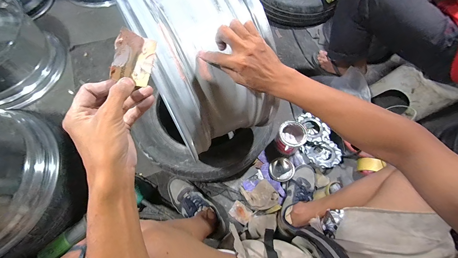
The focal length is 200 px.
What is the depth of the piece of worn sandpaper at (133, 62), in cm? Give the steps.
Endpoints: (130, 30), (115, 81)
True size ~ 7.1 cm
Size in the image = sqrt((130 - 115)**2 + (81 - 30)**2) = 53 px
Depth = focal length * true size / size in the image = 200 * 7.1 / 53 = 26.8 cm
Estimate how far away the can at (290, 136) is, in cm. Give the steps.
Endpoints: (289, 120), (289, 155)
True size ~ 14.1 cm
Size in the image = 155 - 120 = 35 px
Depth = focal length * true size / size in the image = 200 * 14.1 / 35 = 80.6 cm
